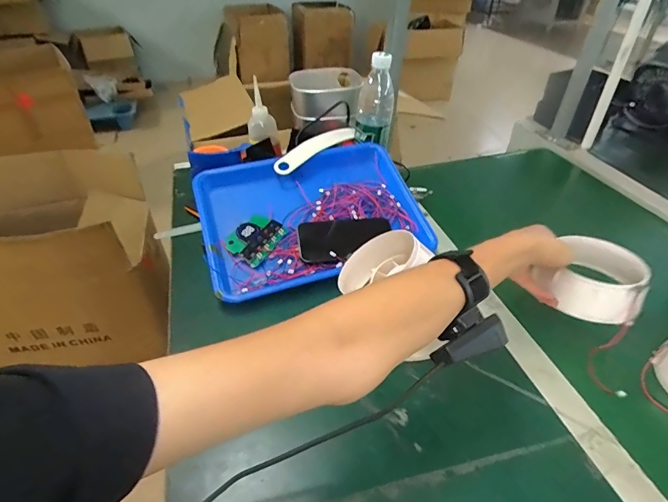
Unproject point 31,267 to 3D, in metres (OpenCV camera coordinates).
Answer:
(-0.760, 0.042, 1.025)

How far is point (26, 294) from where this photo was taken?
108.5 cm

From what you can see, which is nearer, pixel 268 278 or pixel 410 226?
pixel 268 278

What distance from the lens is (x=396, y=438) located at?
41.2 centimetres

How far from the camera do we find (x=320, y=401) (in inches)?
10.74

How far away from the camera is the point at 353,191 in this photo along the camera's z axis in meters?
0.683

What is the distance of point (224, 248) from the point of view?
1.965ft

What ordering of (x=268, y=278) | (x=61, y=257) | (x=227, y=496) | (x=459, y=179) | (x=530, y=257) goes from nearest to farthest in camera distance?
1. (x=227, y=496)
2. (x=530, y=257)
3. (x=268, y=278)
4. (x=459, y=179)
5. (x=61, y=257)

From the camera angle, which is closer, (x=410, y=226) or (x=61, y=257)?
(x=410, y=226)

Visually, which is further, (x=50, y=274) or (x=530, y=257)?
(x=50, y=274)

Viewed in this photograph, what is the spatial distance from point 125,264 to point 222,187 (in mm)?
619

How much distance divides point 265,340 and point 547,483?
325mm

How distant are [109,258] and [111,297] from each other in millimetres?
178

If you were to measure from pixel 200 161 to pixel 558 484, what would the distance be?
0.714 metres

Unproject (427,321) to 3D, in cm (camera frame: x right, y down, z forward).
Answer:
(7.5, 5.6, 32.5)

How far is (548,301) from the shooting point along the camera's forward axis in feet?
1.609

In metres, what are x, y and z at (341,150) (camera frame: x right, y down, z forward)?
(0.013, -0.175, 0.710)

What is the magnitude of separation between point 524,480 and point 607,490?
0.070m

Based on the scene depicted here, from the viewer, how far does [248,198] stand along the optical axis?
0.673 m

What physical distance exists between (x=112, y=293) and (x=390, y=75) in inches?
38.40

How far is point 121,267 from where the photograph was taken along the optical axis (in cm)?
111.3

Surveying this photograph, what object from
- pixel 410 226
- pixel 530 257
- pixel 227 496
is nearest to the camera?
pixel 227 496

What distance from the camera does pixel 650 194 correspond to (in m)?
0.793
